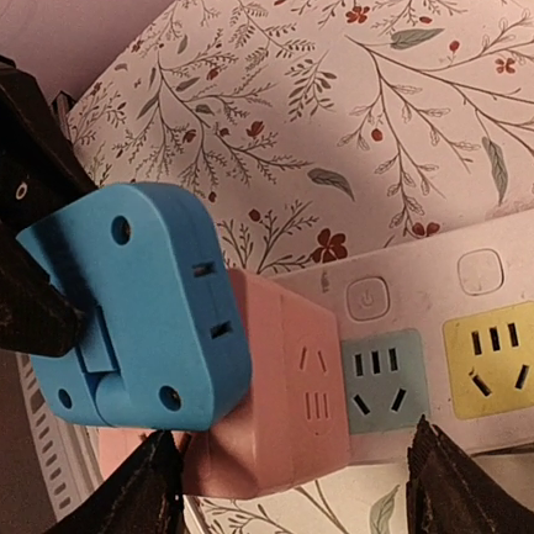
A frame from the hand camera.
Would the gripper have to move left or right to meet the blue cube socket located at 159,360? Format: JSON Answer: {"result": "left"}
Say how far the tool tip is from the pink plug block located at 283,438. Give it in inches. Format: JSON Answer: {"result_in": 0.2}
